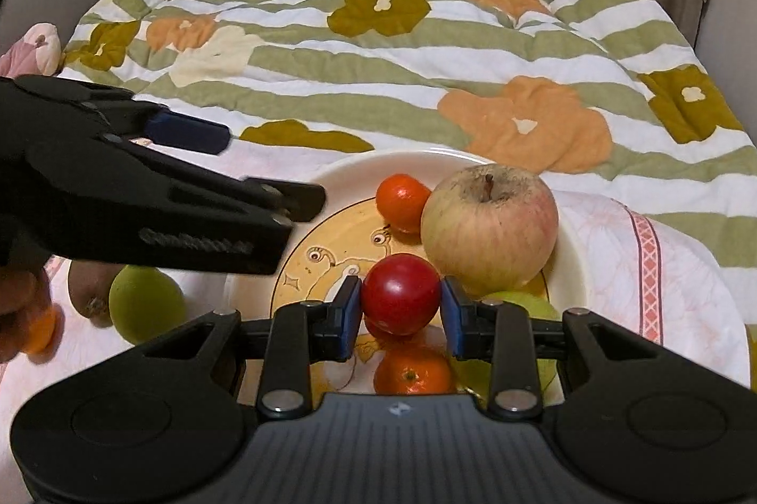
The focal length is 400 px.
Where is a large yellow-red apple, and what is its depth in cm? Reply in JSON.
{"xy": [491, 226], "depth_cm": 17.9}
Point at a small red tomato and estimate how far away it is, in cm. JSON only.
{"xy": [400, 290], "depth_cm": 13.0}
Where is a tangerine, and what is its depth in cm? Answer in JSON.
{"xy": [400, 202], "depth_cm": 23.0}
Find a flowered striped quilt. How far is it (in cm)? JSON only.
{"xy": [446, 51], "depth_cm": 69.7}
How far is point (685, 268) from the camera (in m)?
0.209
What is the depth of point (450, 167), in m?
0.256
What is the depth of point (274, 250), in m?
0.114
